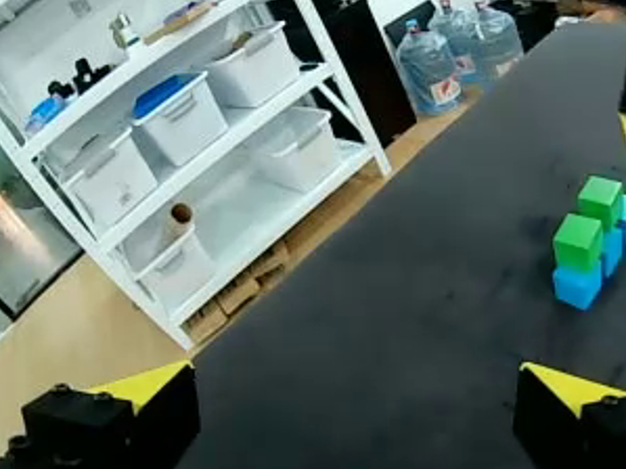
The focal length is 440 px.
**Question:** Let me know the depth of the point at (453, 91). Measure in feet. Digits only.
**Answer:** 6.5

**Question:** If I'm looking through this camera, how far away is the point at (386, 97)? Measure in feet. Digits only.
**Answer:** 6.4

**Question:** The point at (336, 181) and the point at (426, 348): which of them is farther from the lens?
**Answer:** point at (336, 181)

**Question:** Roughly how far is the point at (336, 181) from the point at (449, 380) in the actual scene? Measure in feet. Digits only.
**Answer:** 4.9

